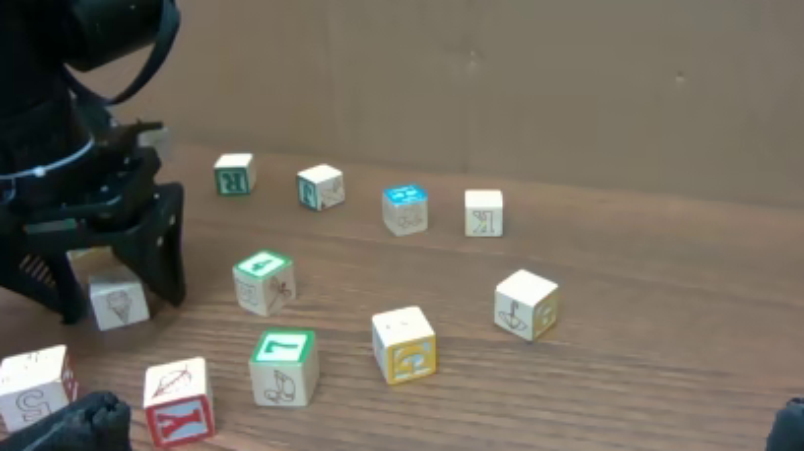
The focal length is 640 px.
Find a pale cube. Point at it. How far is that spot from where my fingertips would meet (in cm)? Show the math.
Where the fingertips would meet: pixel (464, 428), depth ≈ 9.5 cm
Pale cube: pixel (284, 357), depth ≈ 34.4 cm
Forward = object depth − fingertip depth = 34.4 − 9.5 = 24.9 cm
Right of the fingertips ≈ -9.7 cm
Down from the fingertips ≈ 5.3 cm
Straight-line distance = √(forward² + right² + down²) = √(24.9² + (-9.7)² + 5.3²) = 27.2 cm
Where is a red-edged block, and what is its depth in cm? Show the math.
Pixel: (180, 422)
Opposite edges: (171, 363), (185, 442)
Size in pixels = √((185 − 171)² + (442 − 363)²) = 80 px
Real size ≈ 4.1 cm
Distance = focal length × real size ÷ size in pixels = 640 × 4.1 ÷ 80 = 32.8 cm
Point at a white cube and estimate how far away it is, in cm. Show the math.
Pixel: (525, 304)
Opposite edges: (496, 293), (557, 318)
Size in pixels = √((557 − 496)² + (318 − 293)²) = 66 px
Real size ≈ 4.2 cm
Distance = focal length × real size ÷ size in pixels = 640 × 4.2 ÷ 66 = 40.7 cm
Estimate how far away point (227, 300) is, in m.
0.446
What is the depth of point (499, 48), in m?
0.591
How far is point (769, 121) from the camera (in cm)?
55.2
